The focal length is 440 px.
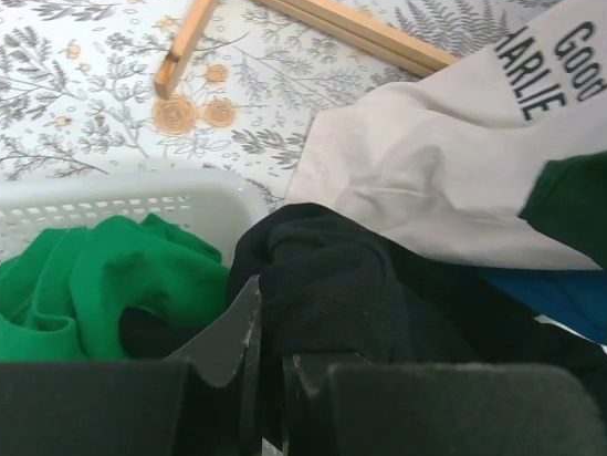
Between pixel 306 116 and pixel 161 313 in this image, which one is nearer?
pixel 161 313

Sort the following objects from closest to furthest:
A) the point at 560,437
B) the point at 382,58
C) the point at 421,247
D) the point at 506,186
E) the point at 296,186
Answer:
the point at 560,437, the point at 506,186, the point at 421,247, the point at 296,186, the point at 382,58

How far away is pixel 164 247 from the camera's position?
0.227m

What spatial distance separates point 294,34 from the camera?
0.424 metres

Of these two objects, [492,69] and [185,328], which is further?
[492,69]

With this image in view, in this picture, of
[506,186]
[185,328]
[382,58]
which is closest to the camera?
[185,328]

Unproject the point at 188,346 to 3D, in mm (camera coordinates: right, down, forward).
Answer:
(-23, 24, 85)

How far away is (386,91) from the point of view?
401mm

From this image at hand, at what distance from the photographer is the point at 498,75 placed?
1.244 ft

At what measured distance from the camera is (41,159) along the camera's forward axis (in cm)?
35.4

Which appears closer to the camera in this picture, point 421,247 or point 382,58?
point 421,247

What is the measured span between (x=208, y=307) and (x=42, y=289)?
0.083m

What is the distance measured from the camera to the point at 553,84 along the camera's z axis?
1.146ft

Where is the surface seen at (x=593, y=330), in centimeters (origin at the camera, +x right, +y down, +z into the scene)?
(18.3, 6.5, 28.2)

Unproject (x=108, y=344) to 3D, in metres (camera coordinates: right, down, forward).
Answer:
(-0.091, 0.055, 0.196)

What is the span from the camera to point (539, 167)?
325 mm

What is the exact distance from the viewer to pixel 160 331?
202 mm

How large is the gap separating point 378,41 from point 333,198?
0.524 feet

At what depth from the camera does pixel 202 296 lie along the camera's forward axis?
0.235m

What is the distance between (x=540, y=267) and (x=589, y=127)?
95 mm

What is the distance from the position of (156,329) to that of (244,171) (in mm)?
208

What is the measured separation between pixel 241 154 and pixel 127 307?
0.682ft

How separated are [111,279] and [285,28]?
31.6 cm
